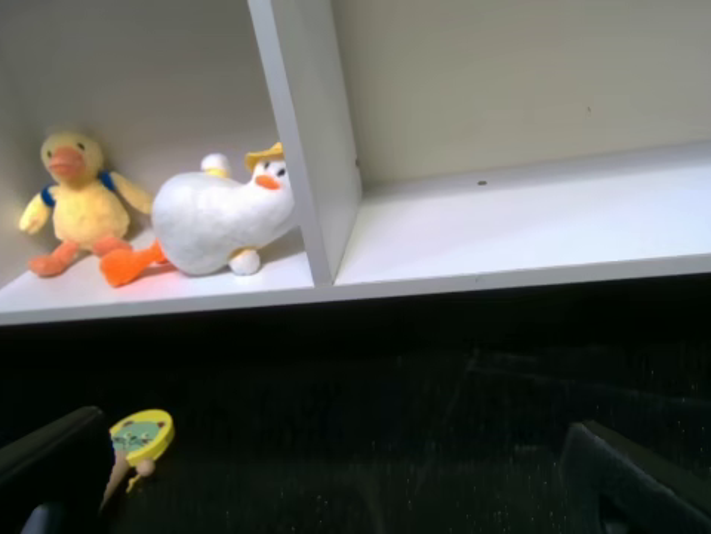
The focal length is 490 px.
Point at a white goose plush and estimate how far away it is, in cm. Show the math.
Pixel: (219, 215)
Opposite edges: (187, 174), (204, 274)
Size in pixels = sqrt((204 - 187)^2 + (274 - 174)^2) = 101 px
Real size: about 7.4 cm
Distance = focal length * real size / size in pixels = 490 * 7.4 / 101 = 35.9 cm
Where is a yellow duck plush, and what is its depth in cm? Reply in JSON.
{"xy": [77, 200], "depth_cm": 43.7}
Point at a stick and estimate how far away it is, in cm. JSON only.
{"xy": [138, 441], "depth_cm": 33.3}
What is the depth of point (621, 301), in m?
0.388
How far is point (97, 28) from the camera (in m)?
0.429
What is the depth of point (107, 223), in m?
0.447
